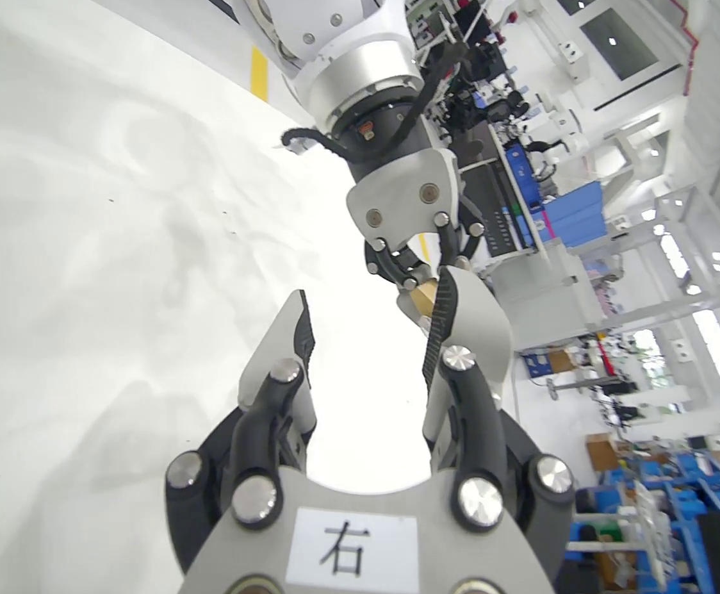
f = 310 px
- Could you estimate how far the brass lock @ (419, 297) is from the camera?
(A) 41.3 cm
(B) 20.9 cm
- B
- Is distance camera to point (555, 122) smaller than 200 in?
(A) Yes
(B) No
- A
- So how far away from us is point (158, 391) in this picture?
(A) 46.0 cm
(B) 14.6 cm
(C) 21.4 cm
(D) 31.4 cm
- C
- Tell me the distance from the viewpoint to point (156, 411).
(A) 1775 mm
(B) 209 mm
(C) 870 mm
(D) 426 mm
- B
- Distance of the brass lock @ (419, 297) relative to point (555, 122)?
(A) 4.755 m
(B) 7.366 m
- A
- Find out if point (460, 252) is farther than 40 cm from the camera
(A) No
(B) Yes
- A
